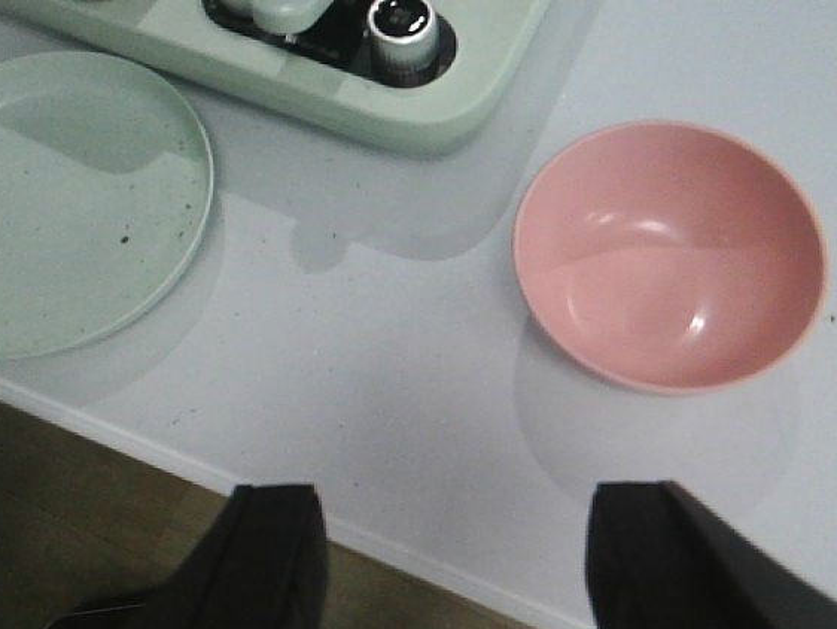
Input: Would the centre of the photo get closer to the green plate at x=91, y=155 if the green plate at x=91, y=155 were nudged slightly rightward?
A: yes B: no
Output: A: yes
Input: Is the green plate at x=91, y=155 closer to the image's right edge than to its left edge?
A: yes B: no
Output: B: no
